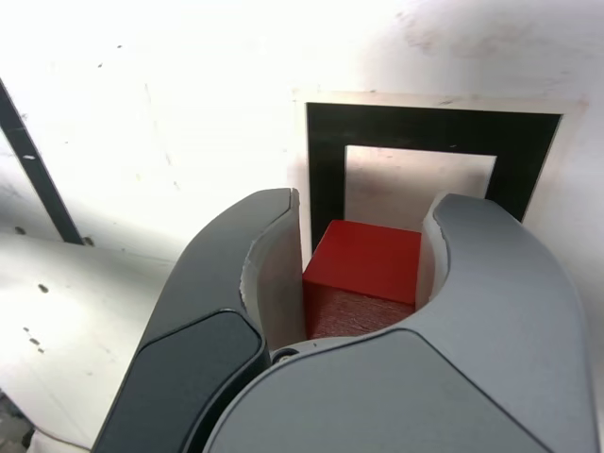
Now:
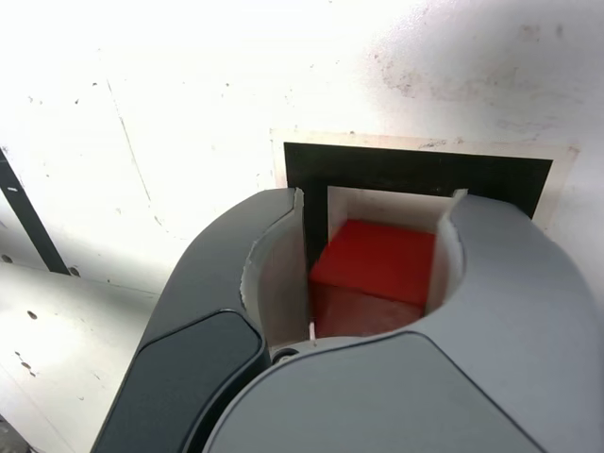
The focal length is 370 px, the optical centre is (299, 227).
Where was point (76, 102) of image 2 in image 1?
[99, 66]
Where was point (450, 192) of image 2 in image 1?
[464, 149]
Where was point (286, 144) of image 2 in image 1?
[308, 104]
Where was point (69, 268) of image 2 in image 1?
[83, 238]
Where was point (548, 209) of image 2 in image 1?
[556, 163]
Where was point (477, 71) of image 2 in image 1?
[494, 27]
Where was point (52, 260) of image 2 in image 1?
[66, 230]
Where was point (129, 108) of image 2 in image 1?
[153, 70]
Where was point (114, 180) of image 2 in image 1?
[134, 145]
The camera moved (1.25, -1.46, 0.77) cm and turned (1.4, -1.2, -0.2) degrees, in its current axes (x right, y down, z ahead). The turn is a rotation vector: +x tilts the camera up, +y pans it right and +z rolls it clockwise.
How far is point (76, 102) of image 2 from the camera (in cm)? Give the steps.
Match in image 1: (99, 66)
Lens distortion: small
Without the rotation = (99, 66) rotated by (-1.4, 1.2, 0.2) degrees = (111, 78)
Parallax in x = 111 - 76 = 35 px
Pixels from centre = 111 - 299 = -188 px
Depth = (focal length * move right - pixels from centre * move ahead) / parallax = (370 * 1.25 - (-188) * 0.77) / 35 = (462.5 - (-144.76)) / 35 = 607.26 / 35 = 17.4 cm
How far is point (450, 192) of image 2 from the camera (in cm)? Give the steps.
Match in image 1: (464, 149)
Lens distortion: small
Without the rotation = (464, 149) rotated by (-1.4, 1.2, 0.2) degrees = (473, 158)
Parallax in y = 158 - 192 = -34 px
Pixels from centre = 158 - 227 = -69 px
Depth = (focal length * move down - pixels from centre * move ahead) / parallax = (370 * (-1.46) - (-69) * 0.77) / (-34) = (-540.2 - (-53.13)) / (-34) = -487.07 / (-34) = 14.3 cm
